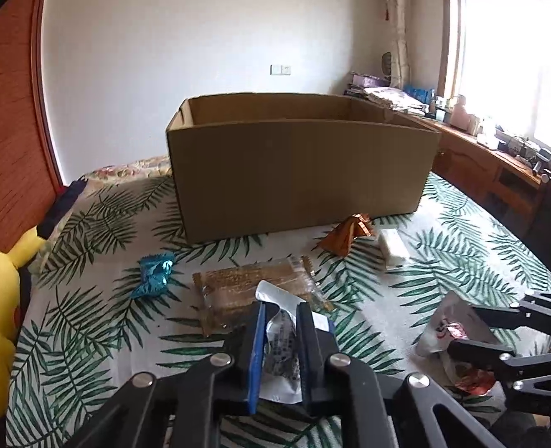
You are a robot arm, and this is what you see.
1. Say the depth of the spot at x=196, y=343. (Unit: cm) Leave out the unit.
16.6
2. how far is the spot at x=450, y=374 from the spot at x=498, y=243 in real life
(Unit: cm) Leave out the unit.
25.9
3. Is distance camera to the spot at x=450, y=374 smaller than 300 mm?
yep
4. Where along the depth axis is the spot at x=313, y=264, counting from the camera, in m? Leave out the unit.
0.239
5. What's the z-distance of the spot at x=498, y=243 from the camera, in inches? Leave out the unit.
10.7
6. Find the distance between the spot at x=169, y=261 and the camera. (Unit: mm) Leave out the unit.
226
